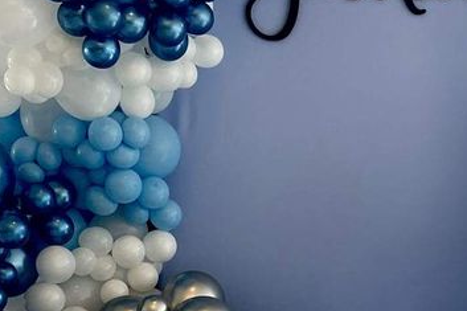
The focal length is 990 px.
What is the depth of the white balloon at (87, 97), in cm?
285.5
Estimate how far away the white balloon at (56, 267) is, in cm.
291.4
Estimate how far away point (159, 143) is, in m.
3.18
